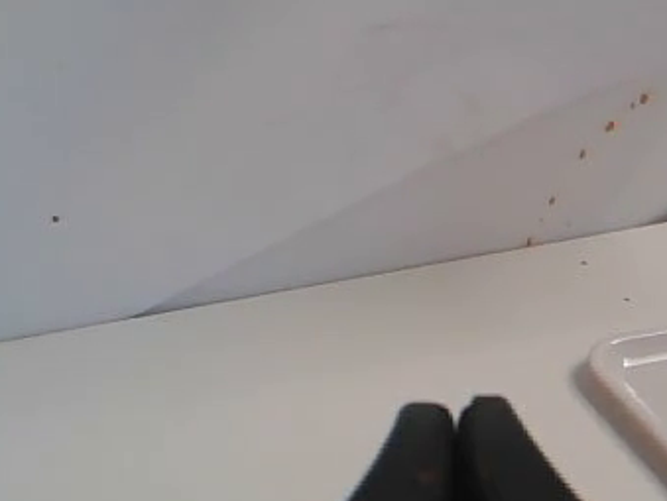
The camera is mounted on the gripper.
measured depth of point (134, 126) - 472 millimeters.
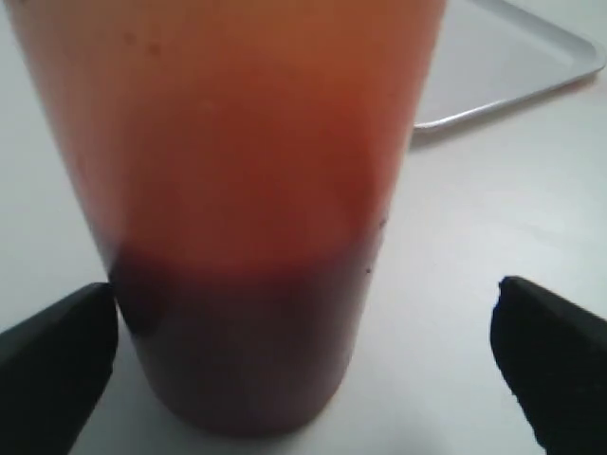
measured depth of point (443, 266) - 192 millimeters.
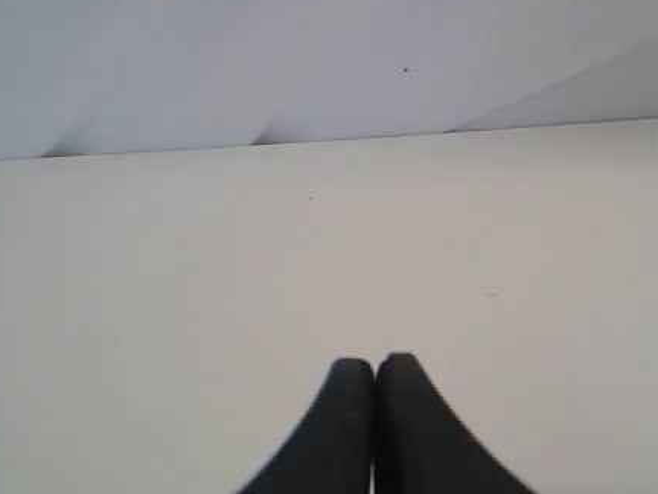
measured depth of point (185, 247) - 558 millimeters.
